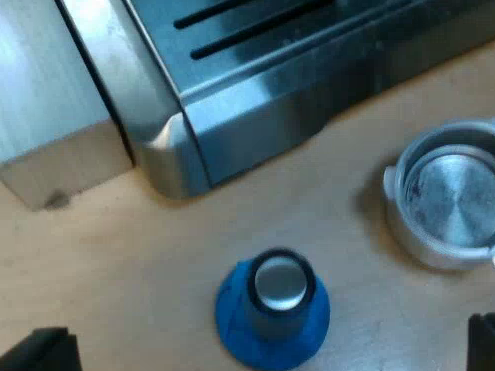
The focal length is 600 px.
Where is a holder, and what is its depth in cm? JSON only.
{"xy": [462, 191], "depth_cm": 27.1}
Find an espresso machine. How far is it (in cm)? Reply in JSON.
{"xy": [262, 66], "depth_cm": 24.5}
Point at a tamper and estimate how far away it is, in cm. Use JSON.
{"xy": [272, 311], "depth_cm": 20.6}
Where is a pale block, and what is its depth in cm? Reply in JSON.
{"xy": [22, 96], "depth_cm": 24.4}
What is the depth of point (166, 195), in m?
0.268
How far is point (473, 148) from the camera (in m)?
0.268
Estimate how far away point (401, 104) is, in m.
0.305
